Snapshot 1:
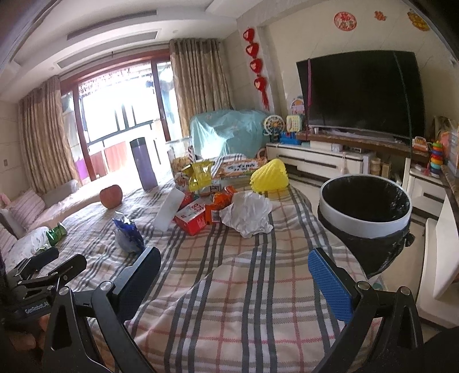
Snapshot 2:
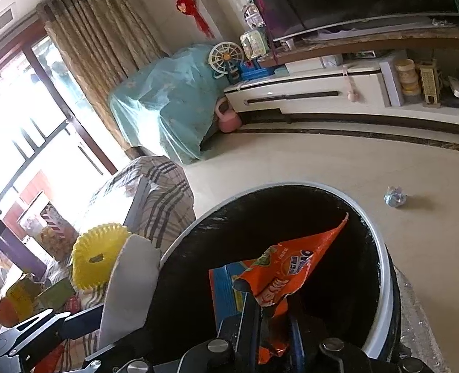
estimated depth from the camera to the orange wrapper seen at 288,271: 0.121 m
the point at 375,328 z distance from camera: 0.098 m
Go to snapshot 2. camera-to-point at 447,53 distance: 0.752 m
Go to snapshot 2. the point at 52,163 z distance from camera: 3.305 m
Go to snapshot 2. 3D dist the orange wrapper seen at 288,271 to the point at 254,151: 1.454 m
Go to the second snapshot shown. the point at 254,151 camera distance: 1.548 m
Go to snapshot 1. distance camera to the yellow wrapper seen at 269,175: 0.353 m
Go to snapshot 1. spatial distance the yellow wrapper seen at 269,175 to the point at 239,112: 2.144 m
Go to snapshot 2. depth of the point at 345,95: 1.131 m
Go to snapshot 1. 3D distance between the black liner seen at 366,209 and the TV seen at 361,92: 1.278 m
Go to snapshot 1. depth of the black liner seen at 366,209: 0.337 m
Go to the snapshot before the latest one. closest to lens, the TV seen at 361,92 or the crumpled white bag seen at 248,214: the crumpled white bag
